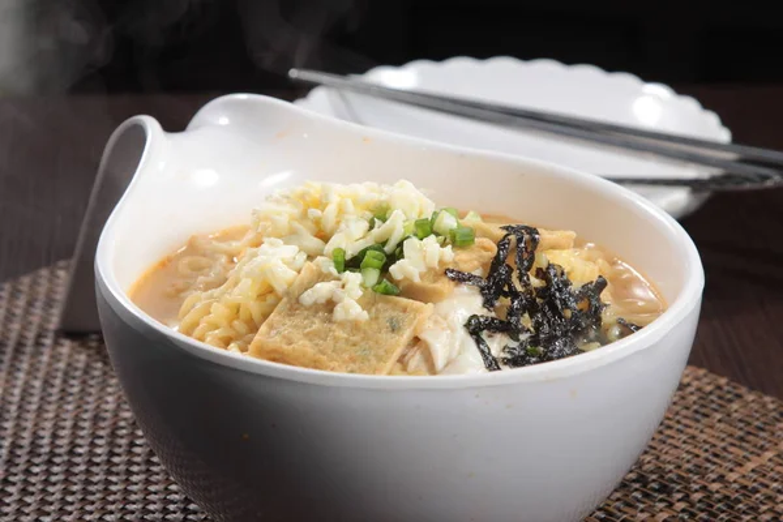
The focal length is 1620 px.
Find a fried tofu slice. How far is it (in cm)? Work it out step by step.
Pixel: (338, 337)
Edge pixels: (256, 334), (418, 329)
Size in the image = √((418 − 256)² + (334 − 329)²) = 162 px
Physical size ≈ 4.9 cm
Depth = focal length × physical size / size in the image = 1620 × 4.9 / 162 = 49.0 cm
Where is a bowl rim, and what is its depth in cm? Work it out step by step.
Pixel: (444, 380)
Edge pixels: (99, 276), (700, 286)
Size in the image = √((700 − 99)² + (286 − 276)²) = 601 px
Physical size ≈ 17.3 cm
Depth = focal length × physical size / size in the image = 1620 × 17.3 / 601 = 46.6 cm
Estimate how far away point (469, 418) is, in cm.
44.9
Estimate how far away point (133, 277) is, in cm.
56.2
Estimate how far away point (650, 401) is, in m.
0.480
